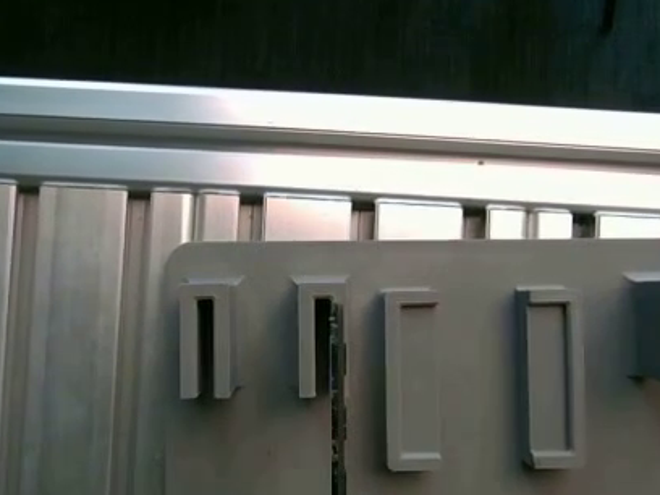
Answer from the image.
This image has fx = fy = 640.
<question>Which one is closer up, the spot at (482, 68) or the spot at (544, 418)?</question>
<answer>the spot at (544, 418)</answer>
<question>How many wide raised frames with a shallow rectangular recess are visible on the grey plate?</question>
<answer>Two frames.</answer>
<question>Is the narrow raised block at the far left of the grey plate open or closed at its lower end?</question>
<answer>It is open at its lower end.</answer>
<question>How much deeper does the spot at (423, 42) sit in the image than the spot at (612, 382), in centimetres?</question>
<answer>83.7 centimetres</answer>
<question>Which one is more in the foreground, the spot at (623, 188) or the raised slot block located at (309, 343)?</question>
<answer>the raised slot block located at (309, 343)</answer>
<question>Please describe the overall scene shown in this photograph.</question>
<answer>A flat grey plate with a rounded corner and several raised rectangular features lies in front of a ribbed, silvery metallic surface. Shiny horizontal rails run across the picture above the ribs, and the area beyond them is very dark.</answer>
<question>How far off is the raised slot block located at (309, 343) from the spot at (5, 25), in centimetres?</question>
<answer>104.5 centimetres</answer>
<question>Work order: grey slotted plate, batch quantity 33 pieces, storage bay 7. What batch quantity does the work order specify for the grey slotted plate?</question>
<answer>The work order specifies a batch quantity of 33 pieces.</answer>
